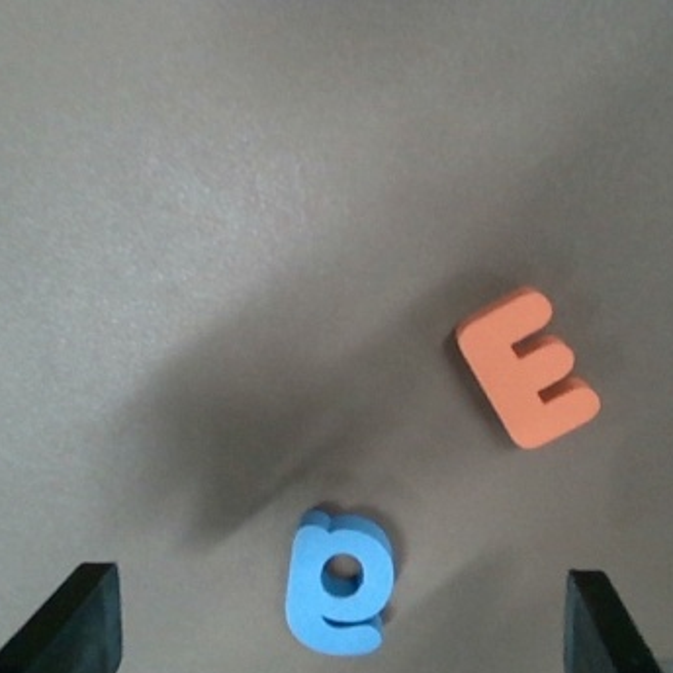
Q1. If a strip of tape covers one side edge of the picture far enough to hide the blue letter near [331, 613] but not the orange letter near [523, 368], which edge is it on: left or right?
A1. left

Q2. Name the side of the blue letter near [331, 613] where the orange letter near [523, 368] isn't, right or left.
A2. left

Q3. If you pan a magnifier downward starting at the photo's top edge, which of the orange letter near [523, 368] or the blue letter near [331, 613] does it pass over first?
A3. the orange letter

